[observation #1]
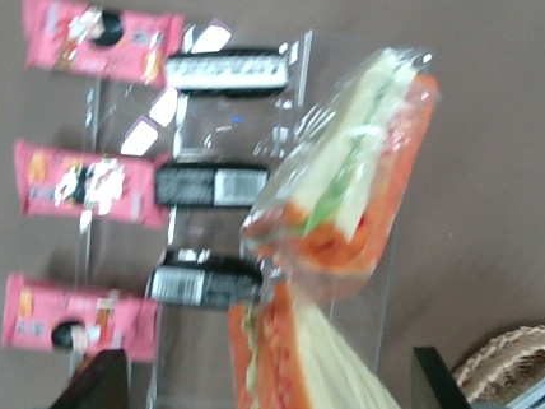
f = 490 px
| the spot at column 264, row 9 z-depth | 17 inches |
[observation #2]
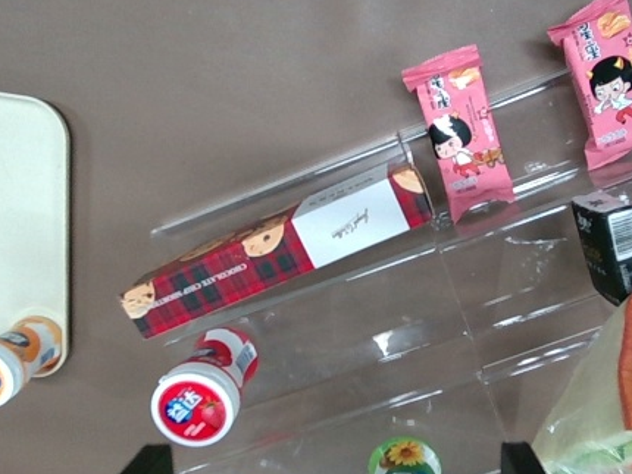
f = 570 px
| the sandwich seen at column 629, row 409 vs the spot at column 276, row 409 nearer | the sandwich seen at column 629, row 409 |
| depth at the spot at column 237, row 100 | 20 inches |
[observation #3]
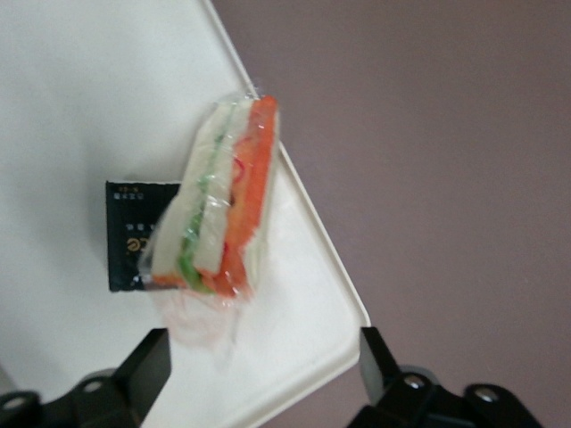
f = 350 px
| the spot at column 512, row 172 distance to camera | 13 inches |
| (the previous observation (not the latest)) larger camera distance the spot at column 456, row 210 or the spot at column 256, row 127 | the spot at column 256, row 127 |
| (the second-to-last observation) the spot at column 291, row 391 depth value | 21 inches |
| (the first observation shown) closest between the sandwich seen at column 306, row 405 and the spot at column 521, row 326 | the sandwich seen at column 306, row 405 |
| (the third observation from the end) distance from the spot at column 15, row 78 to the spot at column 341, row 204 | 14 inches |
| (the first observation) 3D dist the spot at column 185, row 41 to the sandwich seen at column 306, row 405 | 11 inches |
